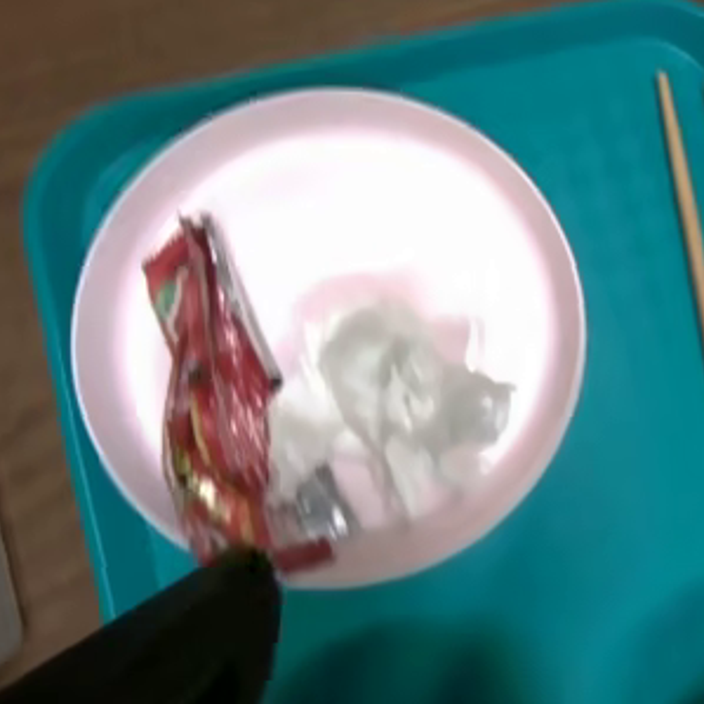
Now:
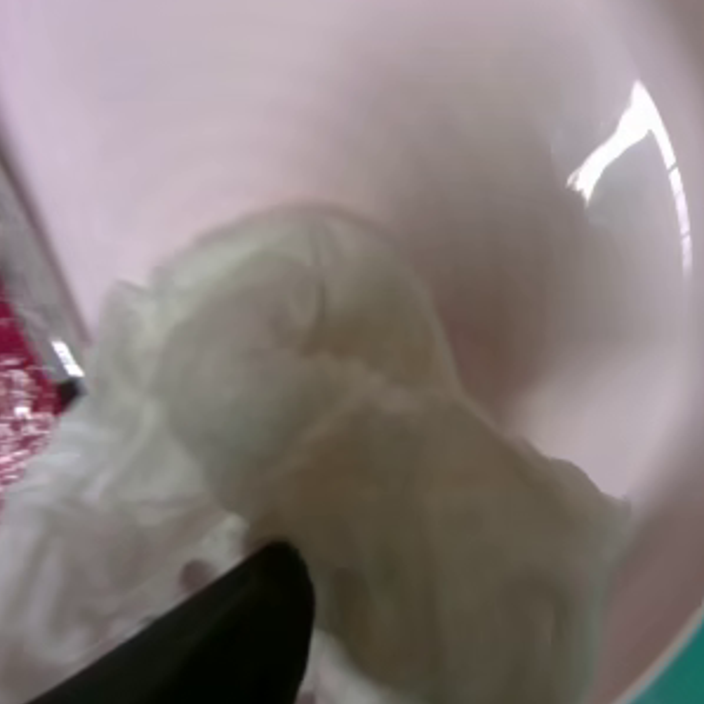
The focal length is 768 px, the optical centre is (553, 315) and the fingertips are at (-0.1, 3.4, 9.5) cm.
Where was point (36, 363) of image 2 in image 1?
[261, 370]
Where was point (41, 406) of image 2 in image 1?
[262, 389]
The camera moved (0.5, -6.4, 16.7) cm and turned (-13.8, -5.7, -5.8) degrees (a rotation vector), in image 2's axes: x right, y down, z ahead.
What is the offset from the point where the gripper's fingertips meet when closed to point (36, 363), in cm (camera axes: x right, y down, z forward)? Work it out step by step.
In image 1: (261, 370)
Lens distortion: small
With the camera's turn undone = (261, 370) rotated by (13.8, 5.7, 5.8) degrees = (347, 159)
Parallax in x = 347 − 36 = 311 px
Pixels from centre = 347 − 553 = -206 px
Depth = (focal length × move right − pixels from centre × move ahead) ÷ parallax = (768 × 0.5 − (-206) × 16.7) ÷ 311 = (384 − (-3440.2)) ÷ 311 = 3824.2 ÷ 311 = 12.3 cm
Right of the camera = (x − centre x) × depth ÷ focal length = (36 − 553) × 12.3 ÷ 768 = -8.3 cm
Down from the camera = (y − centre y) × depth ÷ focal length = (363 − 315) × 12.3 ÷ 768 = 0.8 cm
Offset = (right, down, depth) − fingertips = (-8.3, 0.8, 12.3) − (-0.1, 3.4, 9.5) = (-8.2, -2.6, 2.8) cm
Between the fingers? no
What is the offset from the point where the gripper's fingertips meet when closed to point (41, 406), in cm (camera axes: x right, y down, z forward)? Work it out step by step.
In image 1: (262, 389)
Lens distortion: small
With the camera's turn undone = (262, 389) rotated by (13.8, 5.7, 5.8) degrees = (348, 178)
Parallax in x = 348 − 41 = 307 px
Pixels from centre = 348 − 553 = -205 px
Depth = (focal length × move right − pixels from centre × move ahead) ÷ parallax = (768 × 0.5 − (-205) × 16.7) ÷ 307 = (384 − (-3423.5)) ÷ 307 = 3807.5 ÷ 307 = 12.4 cm
Right of the camera = (x − centre x) × depth ÷ focal length = (41 − 553) × 12.4 ÷ 768 = -8.3 cm
Down from the camera = (y − centre y) × depth ÷ focal length = (406 − 315) × 12.4 ÷ 768 = 1.5 cm
Offset = (right, down, depth) − fingertips = (-8.3, 1.5, 12.4) − (-0.1, 3.4, 9.5) = (-8.2, -1.9, 2.9) cm
Between the fingers? no
